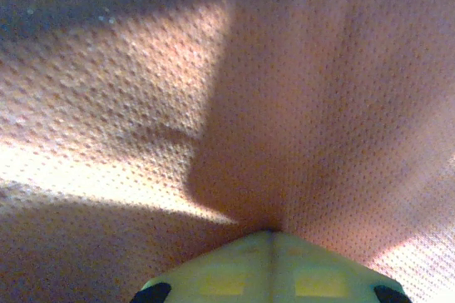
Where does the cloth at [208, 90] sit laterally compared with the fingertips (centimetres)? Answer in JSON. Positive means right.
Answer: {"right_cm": -1.3}
